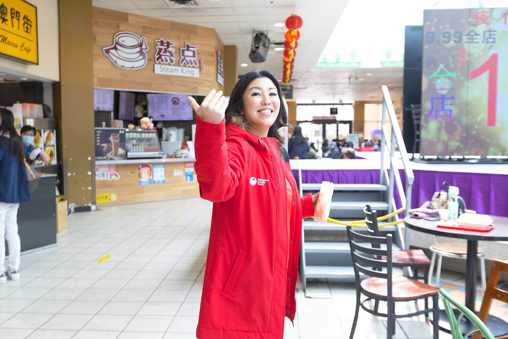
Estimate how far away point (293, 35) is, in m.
8.750
